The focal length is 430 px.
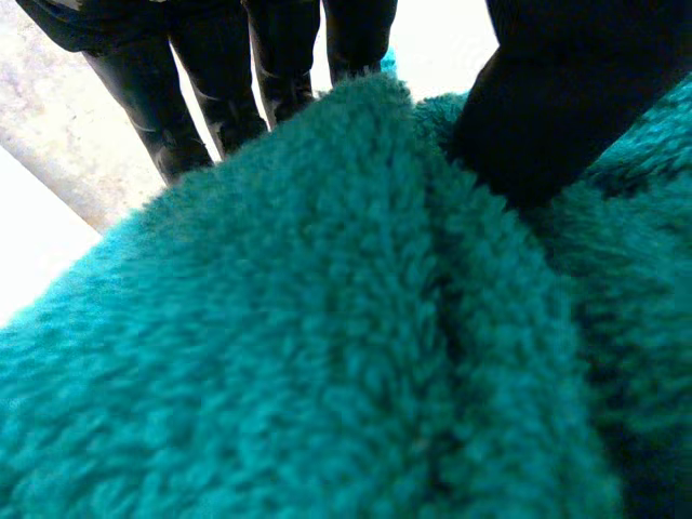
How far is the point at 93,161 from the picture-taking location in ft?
1.45

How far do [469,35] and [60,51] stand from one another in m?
0.44

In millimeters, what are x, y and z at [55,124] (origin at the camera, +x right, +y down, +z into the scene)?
(-295, -140, 426)

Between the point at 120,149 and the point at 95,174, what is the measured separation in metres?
0.04

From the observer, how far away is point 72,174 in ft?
1.44

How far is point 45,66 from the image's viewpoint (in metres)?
0.41

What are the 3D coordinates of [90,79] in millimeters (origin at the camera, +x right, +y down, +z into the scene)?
(-260, -186, 425)

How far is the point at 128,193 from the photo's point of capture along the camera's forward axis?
45.5 centimetres

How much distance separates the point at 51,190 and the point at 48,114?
0.08 m

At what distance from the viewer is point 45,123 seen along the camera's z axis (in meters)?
0.42

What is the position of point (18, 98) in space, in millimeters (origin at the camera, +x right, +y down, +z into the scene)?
(-323, -162, 414)

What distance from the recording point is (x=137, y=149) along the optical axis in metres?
0.45

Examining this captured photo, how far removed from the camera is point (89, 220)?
1.480 feet

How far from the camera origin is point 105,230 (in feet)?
1.48

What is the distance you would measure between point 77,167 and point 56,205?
0.05 meters

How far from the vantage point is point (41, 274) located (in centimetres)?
33.3
